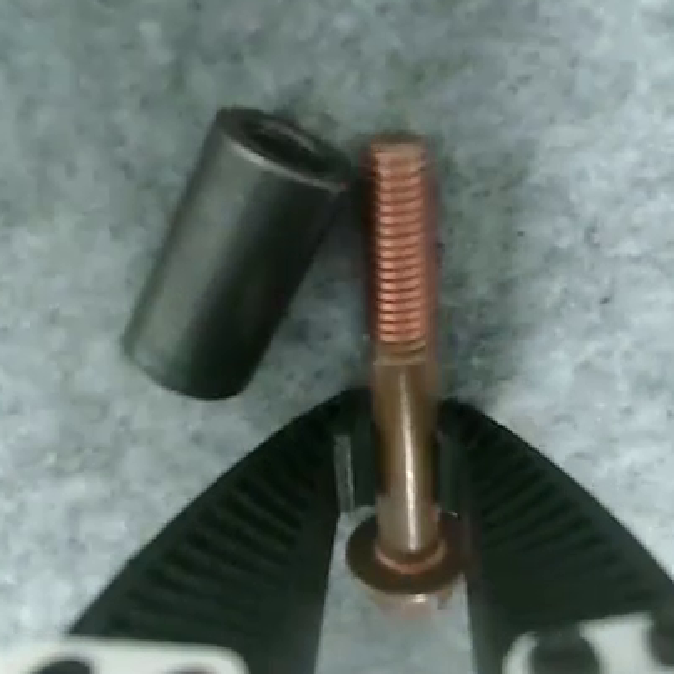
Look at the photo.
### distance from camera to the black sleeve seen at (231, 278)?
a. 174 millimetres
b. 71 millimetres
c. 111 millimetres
c. 111 millimetres

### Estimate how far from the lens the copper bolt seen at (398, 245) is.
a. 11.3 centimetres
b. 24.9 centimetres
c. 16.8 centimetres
a. 11.3 centimetres

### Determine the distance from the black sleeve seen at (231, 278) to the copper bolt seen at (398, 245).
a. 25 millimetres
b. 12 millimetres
a. 25 millimetres

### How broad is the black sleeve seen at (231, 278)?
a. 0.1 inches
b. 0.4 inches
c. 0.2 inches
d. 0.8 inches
d. 0.8 inches

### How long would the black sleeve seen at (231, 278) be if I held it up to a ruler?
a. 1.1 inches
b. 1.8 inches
b. 1.8 inches

